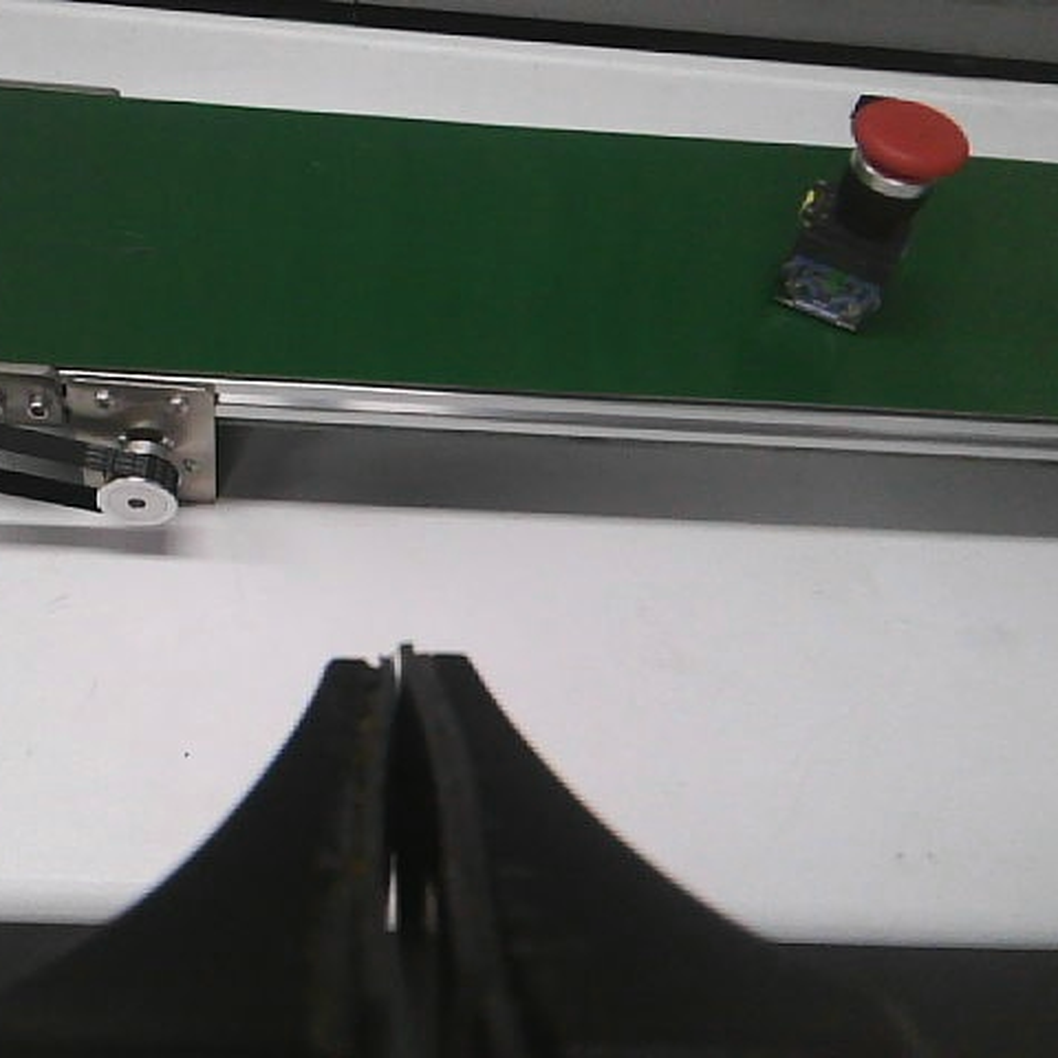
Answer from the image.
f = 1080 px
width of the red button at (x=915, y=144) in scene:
37 mm
